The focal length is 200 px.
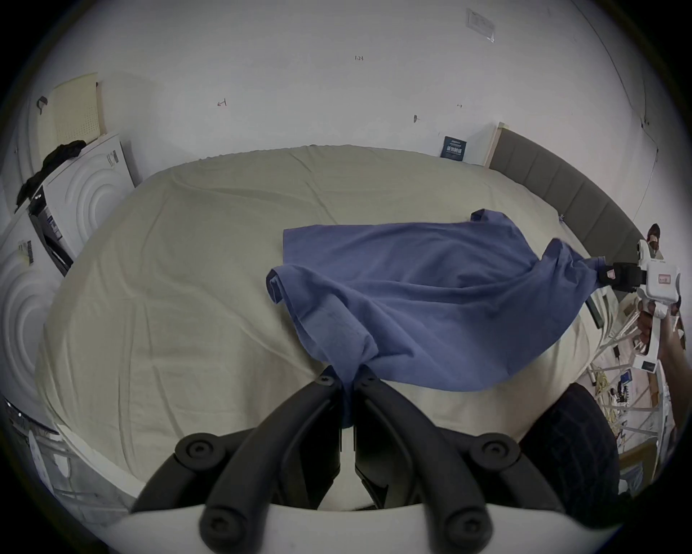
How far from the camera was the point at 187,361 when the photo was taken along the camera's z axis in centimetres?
18.6

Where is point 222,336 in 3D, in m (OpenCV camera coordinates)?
(-0.151, 0.071, 0.215)

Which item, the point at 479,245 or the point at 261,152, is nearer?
the point at 479,245

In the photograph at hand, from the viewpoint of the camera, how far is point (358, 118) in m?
0.822

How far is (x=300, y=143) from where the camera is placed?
2.844 feet

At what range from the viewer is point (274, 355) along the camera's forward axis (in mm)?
210

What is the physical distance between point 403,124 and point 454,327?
43.79 inches

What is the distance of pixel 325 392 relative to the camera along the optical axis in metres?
0.080

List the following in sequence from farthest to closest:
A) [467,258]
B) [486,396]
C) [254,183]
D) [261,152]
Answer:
[261,152] → [254,183] → [467,258] → [486,396]

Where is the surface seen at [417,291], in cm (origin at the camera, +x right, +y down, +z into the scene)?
(9.1, 1.7, 25.1)

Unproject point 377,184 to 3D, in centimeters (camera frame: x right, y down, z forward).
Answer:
(8.4, -24.9, 50.9)

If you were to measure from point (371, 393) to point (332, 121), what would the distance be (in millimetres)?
1104

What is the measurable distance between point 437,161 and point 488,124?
2.006 ft

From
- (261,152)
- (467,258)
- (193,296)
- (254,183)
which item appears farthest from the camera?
(261,152)

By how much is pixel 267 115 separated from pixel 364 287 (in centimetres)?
99.9

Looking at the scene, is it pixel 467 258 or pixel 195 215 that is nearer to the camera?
pixel 467 258

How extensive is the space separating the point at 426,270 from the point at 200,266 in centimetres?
35.3

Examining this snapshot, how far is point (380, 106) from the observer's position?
0.789 metres

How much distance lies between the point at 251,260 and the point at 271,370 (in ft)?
0.561

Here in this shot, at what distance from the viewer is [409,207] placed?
1.436 ft

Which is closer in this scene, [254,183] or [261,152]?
[254,183]

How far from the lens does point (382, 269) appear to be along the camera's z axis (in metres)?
0.284

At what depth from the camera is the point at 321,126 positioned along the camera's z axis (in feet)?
2.710
